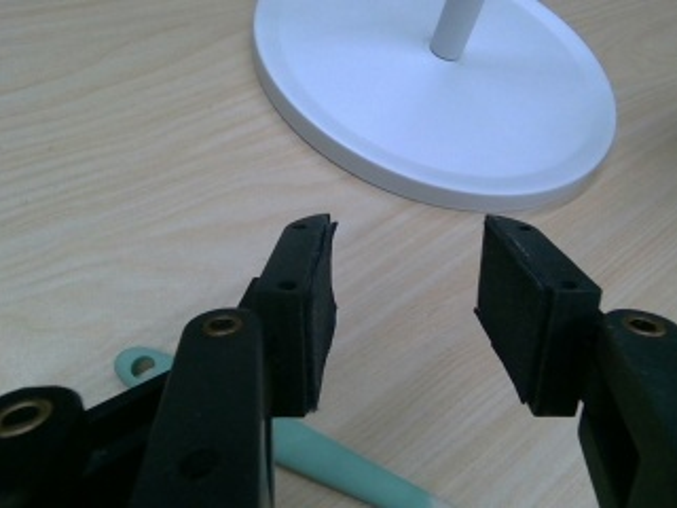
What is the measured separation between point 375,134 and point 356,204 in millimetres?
36

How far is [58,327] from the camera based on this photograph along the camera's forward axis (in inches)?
6.11

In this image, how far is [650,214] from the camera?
22.8 centimetres

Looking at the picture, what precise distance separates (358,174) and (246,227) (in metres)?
0.056

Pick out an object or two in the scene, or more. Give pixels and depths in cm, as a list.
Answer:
- mint handle [333,466]: 13.9 cm

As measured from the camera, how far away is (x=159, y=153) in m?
0.198

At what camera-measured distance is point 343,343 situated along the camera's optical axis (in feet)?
0.544

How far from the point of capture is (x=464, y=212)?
20.7 centimetres

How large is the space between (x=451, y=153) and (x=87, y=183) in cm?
15.3

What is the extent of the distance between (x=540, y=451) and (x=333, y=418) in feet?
0.245

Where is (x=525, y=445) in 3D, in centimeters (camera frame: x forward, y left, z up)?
(15.6, -6.6, -6.8)

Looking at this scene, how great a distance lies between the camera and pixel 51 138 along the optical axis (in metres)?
0.193

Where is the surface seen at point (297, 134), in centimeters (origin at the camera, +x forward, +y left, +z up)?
(21.6, 1.9, 5.6)

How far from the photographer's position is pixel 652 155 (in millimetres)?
255

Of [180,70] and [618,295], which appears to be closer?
[618,295]

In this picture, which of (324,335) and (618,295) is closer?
(324,335)

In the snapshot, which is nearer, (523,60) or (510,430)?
(510,430)

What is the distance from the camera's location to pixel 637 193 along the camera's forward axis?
9.25 inches
